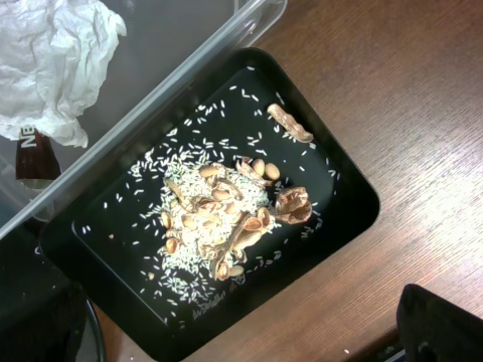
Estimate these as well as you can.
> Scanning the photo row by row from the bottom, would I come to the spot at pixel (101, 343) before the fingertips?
yes
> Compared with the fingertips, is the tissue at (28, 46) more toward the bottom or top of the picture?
top
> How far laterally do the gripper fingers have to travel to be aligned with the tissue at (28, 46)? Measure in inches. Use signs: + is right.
-6.2
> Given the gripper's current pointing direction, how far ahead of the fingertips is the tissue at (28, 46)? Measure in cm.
18.6
